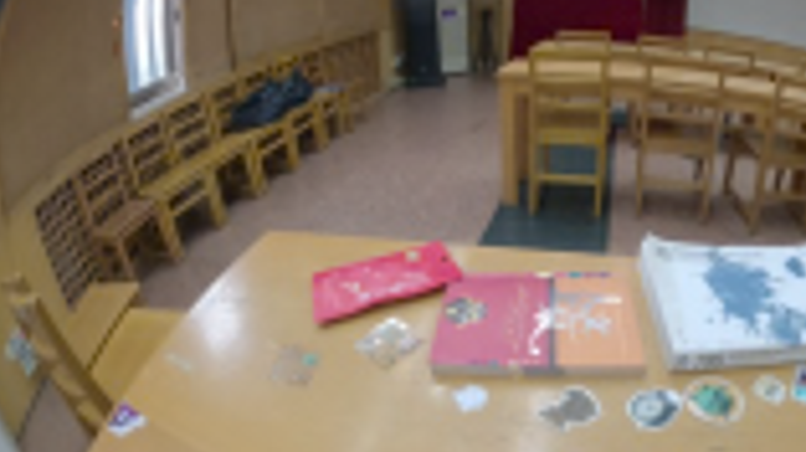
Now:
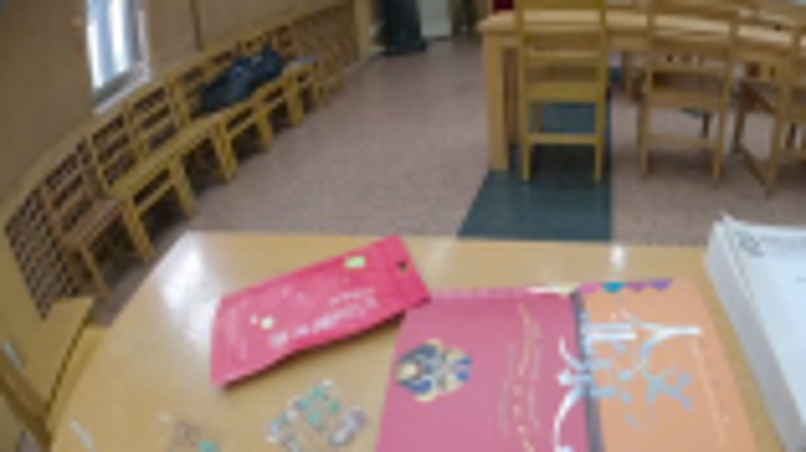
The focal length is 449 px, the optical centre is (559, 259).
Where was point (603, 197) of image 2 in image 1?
[600, 231]
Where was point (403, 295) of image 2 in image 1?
[445, 274]
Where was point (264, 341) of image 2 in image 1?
[352, 298]
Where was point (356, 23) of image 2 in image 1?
[380, 54]
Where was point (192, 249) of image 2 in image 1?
[277, 242]
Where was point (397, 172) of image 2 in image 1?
[417, 200]
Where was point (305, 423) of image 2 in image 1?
[382, 343]
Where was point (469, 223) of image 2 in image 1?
[484, 241]
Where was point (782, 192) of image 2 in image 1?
[766, 230]
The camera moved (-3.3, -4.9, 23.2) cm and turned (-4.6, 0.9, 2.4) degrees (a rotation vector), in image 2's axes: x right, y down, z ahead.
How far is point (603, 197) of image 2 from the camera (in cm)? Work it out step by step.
In image 1: (600, 231)
Lens distortion: small
Without the rotation = (600, 231) rotated by (4.6, -0.9, -2.4) degrees = (591, 193)
Shift in x = 591 - 603 = -12 px
Pixels from centre = 591 - 559 = 32 px
Depth = (focal length · move right - pixels from centre · move ahead) / shift = (449 · (-3.3) - 32 · 23.2) / (-12) = (-1481.7 - 742.4) / (-12) = -2224.1 / (-12) = 185.3 cm
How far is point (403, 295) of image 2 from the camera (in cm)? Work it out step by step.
In image 1: (445, 274)
Lens distortion: small
Without the rotation = (445, 274) rotated by (4.6, -0.9, -2.4) degrees = (437, 243)
Shift in y = 243 - 295 = -52 px
Pixels from centre = 243 - 259 = -16 px
Depth = (focal length · move down - pixels from centre · move ahead) / shift = (449 · (-4.9) - (-16) · 23.2) / (-52) = (-2200.1 - (-371.2)) / (-52) = -1828.9 / (-52) = 35.2 cm
